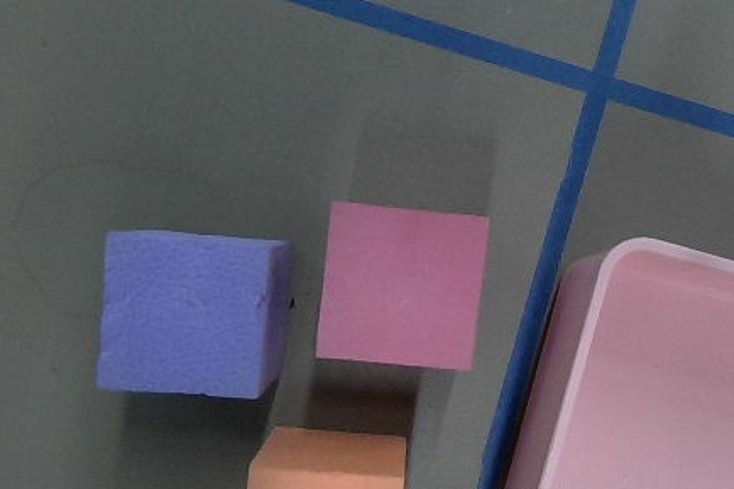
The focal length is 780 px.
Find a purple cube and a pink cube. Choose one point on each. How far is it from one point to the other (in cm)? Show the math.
Purple cube: at (195, 305), depth ≈ 28.9 cm
Pink cube: at (401, 298), depth ≈ 29.7 cm
Offset across the image ≈ 7.5 cm
Depth offset = 29.7 − 28.9 = 0.8 cm
Straight-line distance = √(offset across the image² + depth offset²) = √(7.5² + 0.8²) = 7.5 cm
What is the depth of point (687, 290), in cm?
36.5
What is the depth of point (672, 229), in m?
0.366
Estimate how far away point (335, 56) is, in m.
0.344
